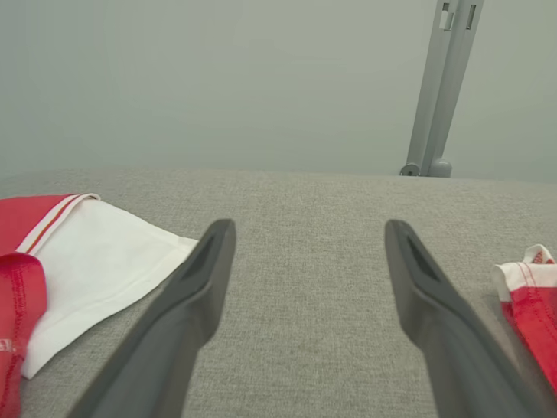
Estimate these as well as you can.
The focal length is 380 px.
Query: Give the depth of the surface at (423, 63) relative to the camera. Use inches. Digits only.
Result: 22.9
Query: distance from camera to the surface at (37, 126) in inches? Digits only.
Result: 27.2
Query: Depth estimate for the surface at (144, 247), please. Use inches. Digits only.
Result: 10.4
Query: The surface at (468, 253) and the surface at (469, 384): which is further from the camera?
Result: surface at (468, 253)
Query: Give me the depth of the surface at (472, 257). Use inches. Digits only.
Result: 10.0
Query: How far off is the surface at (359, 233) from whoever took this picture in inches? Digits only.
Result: 11.1
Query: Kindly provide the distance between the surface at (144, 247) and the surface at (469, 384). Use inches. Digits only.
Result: 9.5
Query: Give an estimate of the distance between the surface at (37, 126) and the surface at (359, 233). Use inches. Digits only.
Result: 26.2
